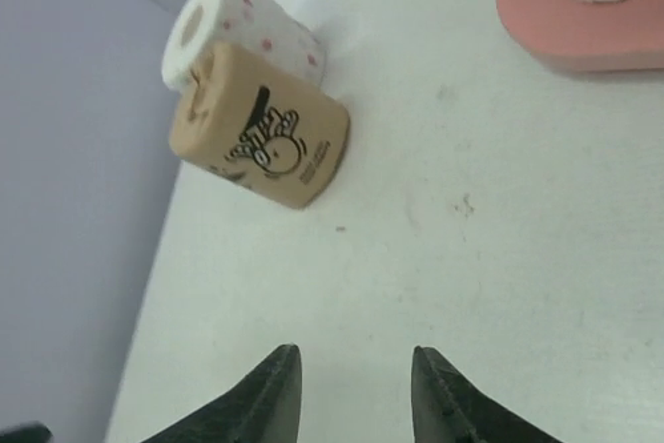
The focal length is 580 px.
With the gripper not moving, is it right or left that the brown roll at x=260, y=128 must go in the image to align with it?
right
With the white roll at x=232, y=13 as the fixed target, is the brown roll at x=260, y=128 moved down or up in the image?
up
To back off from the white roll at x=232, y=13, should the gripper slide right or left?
right
